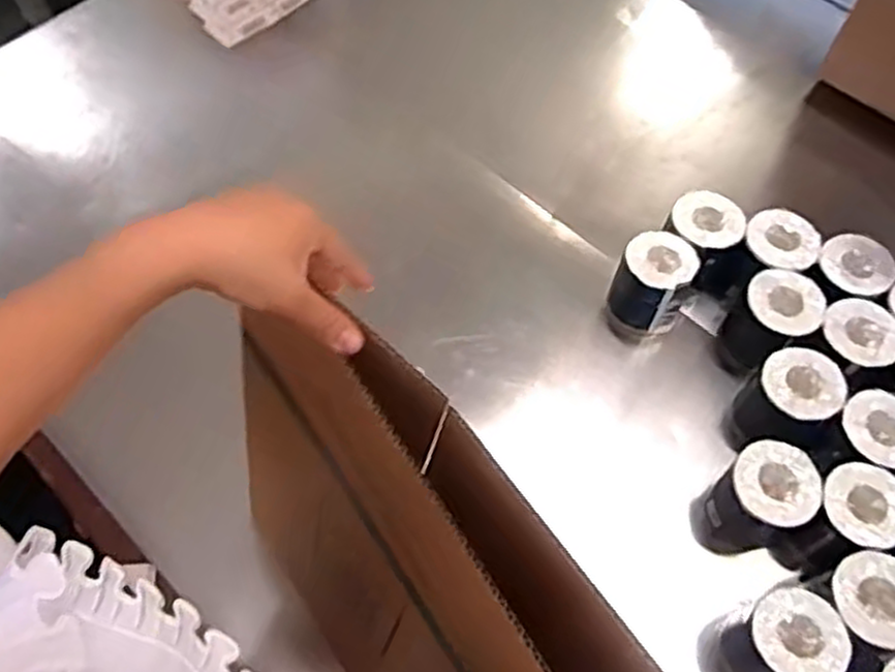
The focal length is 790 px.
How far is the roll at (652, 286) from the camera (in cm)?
107.1
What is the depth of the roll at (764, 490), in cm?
95.1
